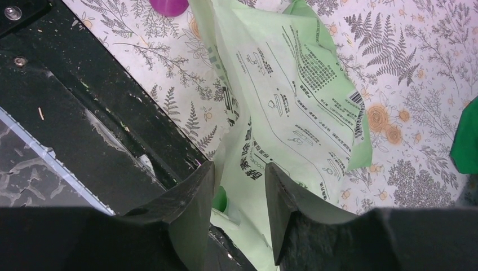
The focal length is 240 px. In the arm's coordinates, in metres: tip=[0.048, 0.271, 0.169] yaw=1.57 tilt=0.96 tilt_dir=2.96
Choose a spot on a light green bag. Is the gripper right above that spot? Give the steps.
Light green bag: pixel (294, 101)
Where the gripper would land: (229, 165)
Error right in the picture: about 0.080 m
Error up in the picture: about 0.062 m
Picture right, in the arm's axes = (cos(yaw), sin(yaw)) = (cos(1.57), sin(1.57)) = (0.001, 1.000)
Picture up, in the arm's axes = (-sin(yaw), cos(yaw)) = (-1.000, 0.001)
Move = error right * picture right + error up * picture up = 0.080 * (0.001, 1.000) + 0.062 * (-1.000, 0.001) = (-0.062, 0.080) m
New position = tip + move = (0.048, 0.271) + (-0.062, 0.080) = (-0.014, 0.351) m
Length of the move = sqrt((-0.062)^2 + 0.080^2) = 0.101 m
Lined up (within 0.02 m)? 0.101 >= 0.02, so no
